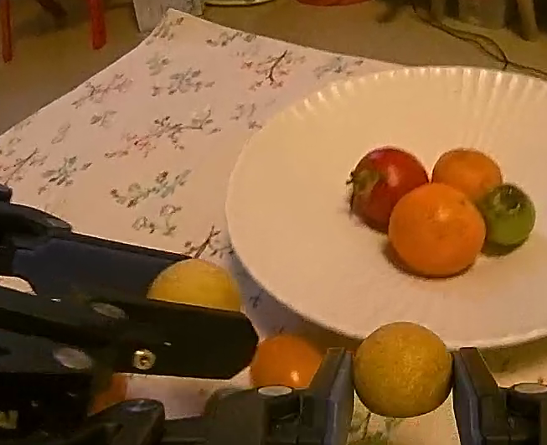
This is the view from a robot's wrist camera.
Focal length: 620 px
Depth estimate for the surface at (x=102, y=186), please. Give it in mm. No need to be exact. Format: JSON
Answer: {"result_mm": 404}
Depth estimate for the surface at (x=515, y=400), please. Give it in mm. No need to be exact. Format: JSON
Answer: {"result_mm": 103}
Depth estimate for the surface at (x=513, y=111), please. Give it in mm. No need to be exact. Format: JSON
Answer: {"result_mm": 335}
